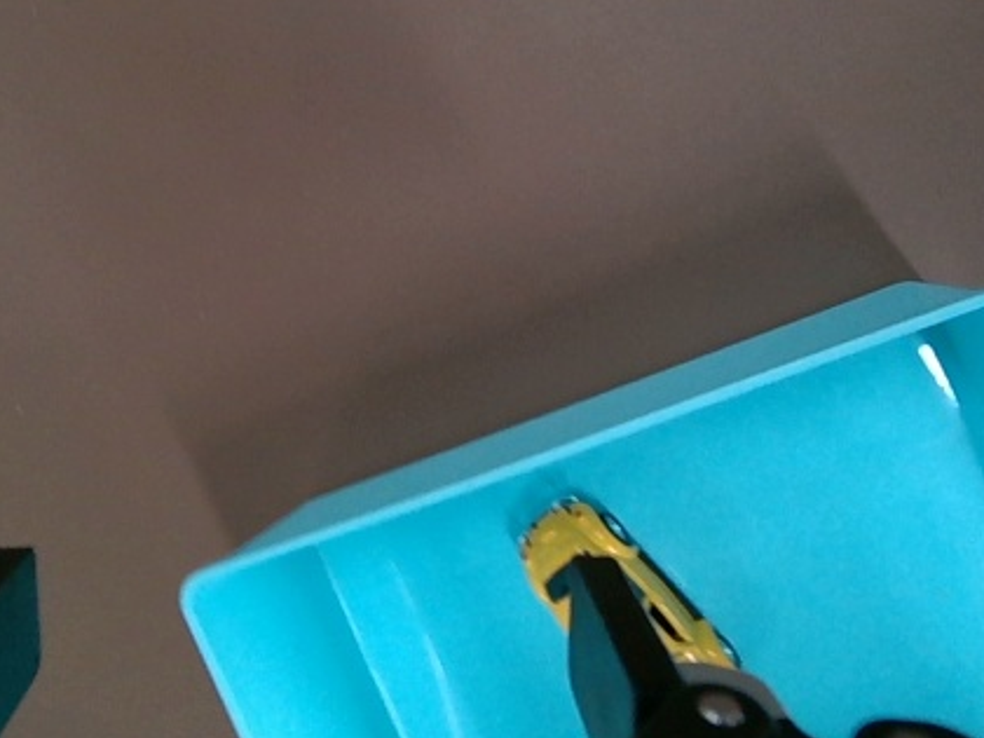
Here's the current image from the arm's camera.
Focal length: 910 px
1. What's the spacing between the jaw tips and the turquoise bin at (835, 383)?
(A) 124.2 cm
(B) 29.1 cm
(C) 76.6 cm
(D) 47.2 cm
(B)
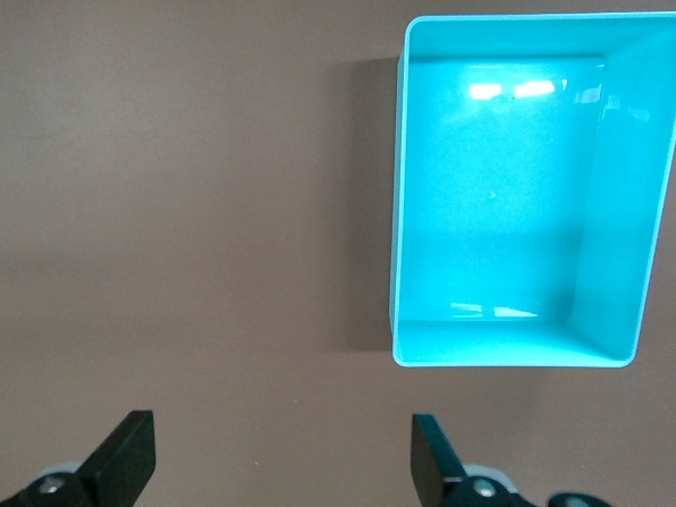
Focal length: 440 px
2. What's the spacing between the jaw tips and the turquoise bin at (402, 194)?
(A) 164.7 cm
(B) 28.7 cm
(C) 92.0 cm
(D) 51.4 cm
(B)
